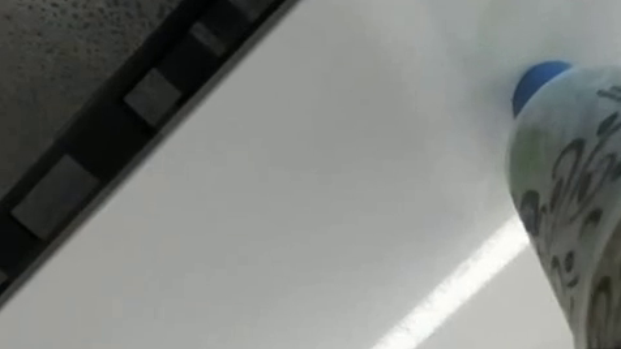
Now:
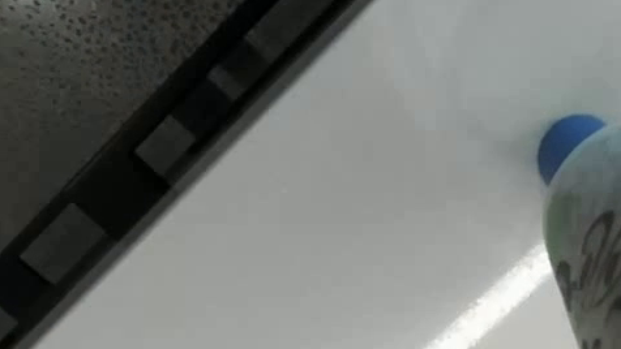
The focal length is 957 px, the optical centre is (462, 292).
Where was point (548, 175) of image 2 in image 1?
[516, 114]
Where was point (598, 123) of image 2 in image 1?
[565, 66]
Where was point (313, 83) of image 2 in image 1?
[295, 30]
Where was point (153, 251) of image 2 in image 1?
[143, 192]
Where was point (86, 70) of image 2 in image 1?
[73, 36]
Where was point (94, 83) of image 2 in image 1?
[81, 49]
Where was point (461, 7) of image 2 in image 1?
out of view
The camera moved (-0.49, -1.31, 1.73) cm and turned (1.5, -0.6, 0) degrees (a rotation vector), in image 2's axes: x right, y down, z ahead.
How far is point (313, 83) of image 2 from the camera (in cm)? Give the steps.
In image 1: (295, 30)
Lens distortion: small
Without the rotation = (295, 30) rotated by (-1.5, 0.6, 0) degrees = (306, 57)
Shift in y = 57 − 83 = -26 px
Pixels from centre = 57 − 292 = -235 px
Depth = (focal length × move down − pixels from centre × move ahead) ÷ shift = (957 × (-1.31) − (-235) × 1.73) ÷ (-26) = (-1253.67 − (-406.55)) ÷ (-26) = -847.12 ÷ (-26) = 32.6 cm
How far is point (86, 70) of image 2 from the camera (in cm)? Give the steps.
In image 1: (73, 36)
Lens distortion: small
Without the rotation = (73, 36) rotated by (-1.5, 0.6, 0) degrees = (87, 64)
Shift in y = 64 − 70 = -6 px, too small to triangulate
Depth by eye ≈ 110.7 cm
